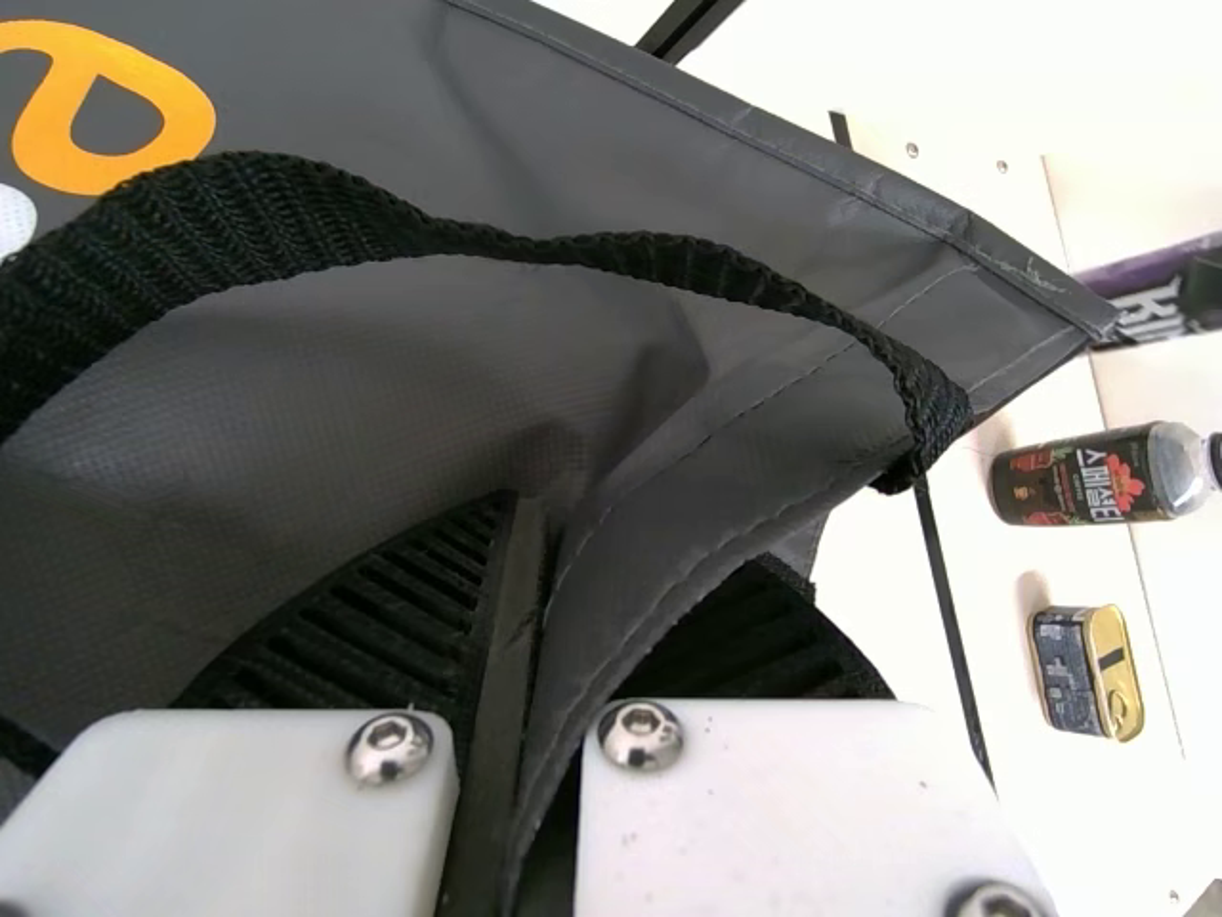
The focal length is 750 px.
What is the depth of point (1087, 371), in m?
0.70
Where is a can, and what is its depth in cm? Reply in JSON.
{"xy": [1079, 644], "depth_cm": 55.7}
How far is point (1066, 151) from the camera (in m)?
0.71
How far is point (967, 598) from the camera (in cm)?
54.9
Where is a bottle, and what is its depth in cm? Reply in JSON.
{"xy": [1152, 472], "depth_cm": 49.6}
